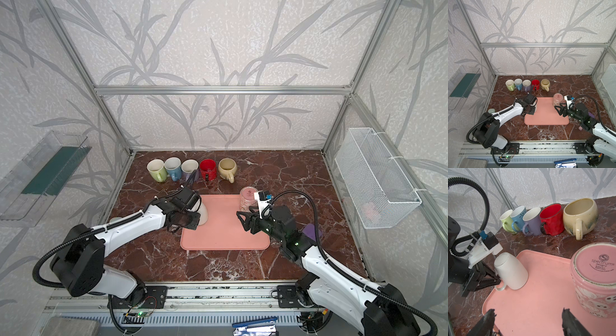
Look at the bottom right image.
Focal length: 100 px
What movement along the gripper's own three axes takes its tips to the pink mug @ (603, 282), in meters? 0.099 metres to the right, 0.002 metres up and 0.040 metres forward
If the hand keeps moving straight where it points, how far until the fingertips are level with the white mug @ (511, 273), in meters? about 0.182 metres
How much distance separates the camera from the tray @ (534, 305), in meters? about 0.275 metres
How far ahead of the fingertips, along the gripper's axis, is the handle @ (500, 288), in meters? about 0.205 metres
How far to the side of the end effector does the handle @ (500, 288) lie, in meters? 0.097 metres to the left
